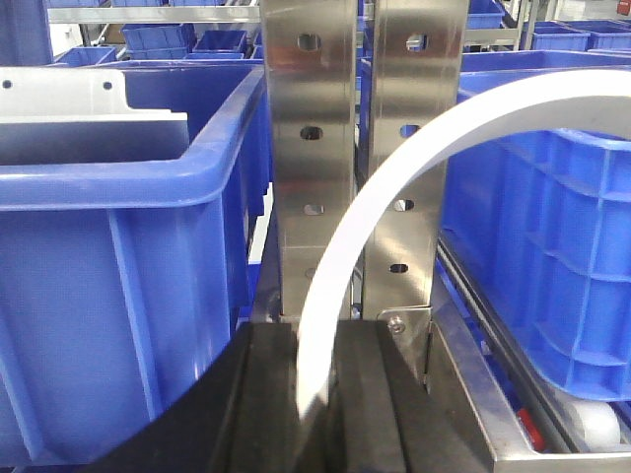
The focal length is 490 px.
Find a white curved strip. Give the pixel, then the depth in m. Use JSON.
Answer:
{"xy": [345, 247], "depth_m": 0.108}

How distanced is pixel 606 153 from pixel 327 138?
0.143 m

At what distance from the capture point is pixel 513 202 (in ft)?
1.159

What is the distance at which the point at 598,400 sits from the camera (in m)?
0.283

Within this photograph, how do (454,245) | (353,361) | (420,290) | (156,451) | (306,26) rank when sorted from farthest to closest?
1. (454,245)
2. (420,290)
3. (306,26)
4. (353,361)
5. (156,451)

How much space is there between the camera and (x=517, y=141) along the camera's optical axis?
0.331m

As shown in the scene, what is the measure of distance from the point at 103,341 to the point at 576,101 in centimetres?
22.0

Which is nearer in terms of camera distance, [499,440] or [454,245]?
[499,440]

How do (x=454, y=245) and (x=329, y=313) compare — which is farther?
(x=454, y=245)

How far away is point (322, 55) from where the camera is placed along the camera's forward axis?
24.6 cm

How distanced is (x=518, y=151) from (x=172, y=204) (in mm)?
243

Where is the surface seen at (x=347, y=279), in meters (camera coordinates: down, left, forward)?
(0.014, -0.010, 0.104)

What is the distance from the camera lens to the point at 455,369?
0.308 m

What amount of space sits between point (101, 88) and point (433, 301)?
0.836 feet

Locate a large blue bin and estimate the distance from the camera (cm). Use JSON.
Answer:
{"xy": [119, 168], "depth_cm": 19.1}

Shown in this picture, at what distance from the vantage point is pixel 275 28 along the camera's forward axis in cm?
23.6

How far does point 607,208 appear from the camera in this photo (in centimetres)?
25.9

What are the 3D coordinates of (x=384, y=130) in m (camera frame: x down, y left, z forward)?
(-0.049, -0.047, 0.275)

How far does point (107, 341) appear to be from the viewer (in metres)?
0.238

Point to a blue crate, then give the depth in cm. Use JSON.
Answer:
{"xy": [552, 237], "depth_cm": 30.5}
